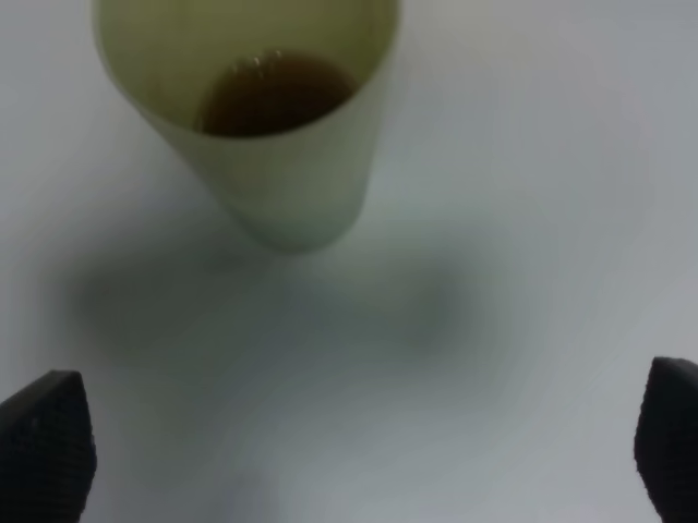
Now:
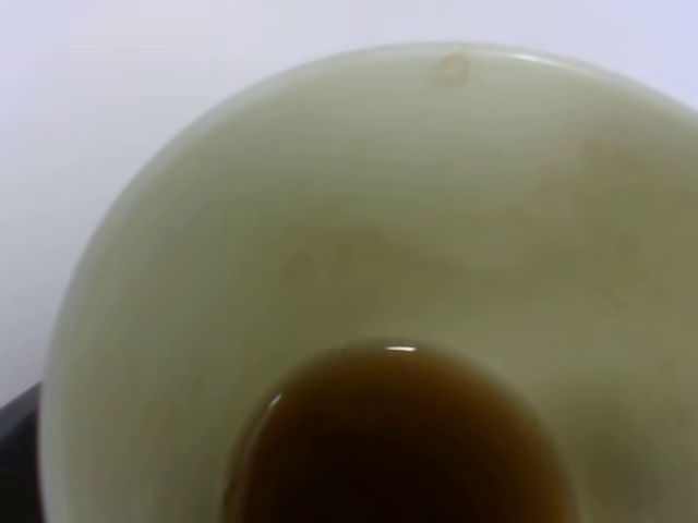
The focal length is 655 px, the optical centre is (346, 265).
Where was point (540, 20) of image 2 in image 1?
out of view
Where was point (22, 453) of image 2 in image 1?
on the gripper
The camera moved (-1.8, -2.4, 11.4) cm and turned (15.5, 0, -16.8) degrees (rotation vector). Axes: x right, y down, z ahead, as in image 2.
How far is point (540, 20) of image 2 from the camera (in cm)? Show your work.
In image 1: out of view, so can't triangulate
Depth ≈ 24.0 cm
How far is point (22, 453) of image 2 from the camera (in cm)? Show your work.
In image 1: it moves with the camera, so can't triangulate
Depth ≈ 9.5 cm
